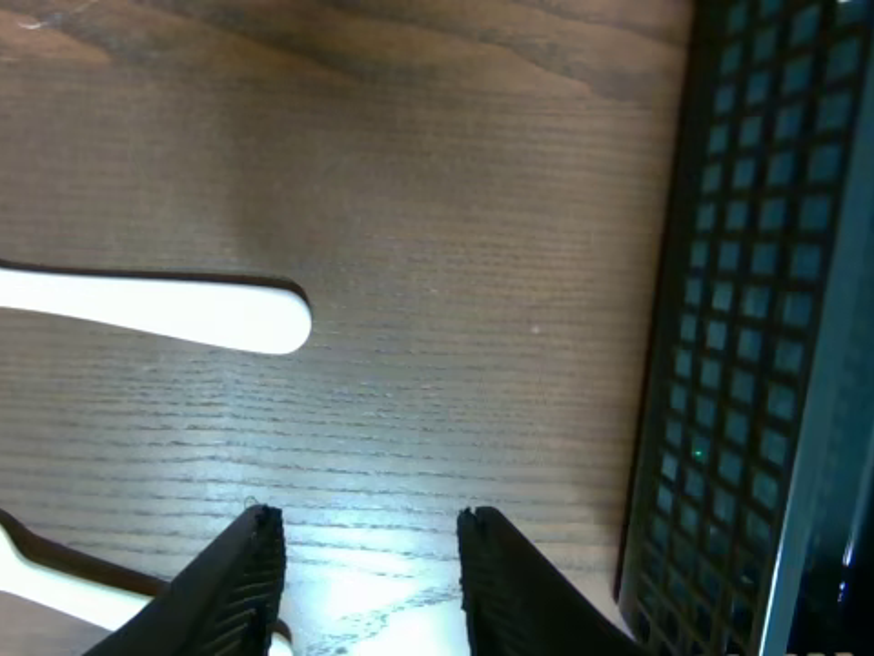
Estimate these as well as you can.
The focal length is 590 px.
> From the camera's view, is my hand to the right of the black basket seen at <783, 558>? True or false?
false
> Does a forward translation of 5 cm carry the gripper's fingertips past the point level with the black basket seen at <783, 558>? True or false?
true
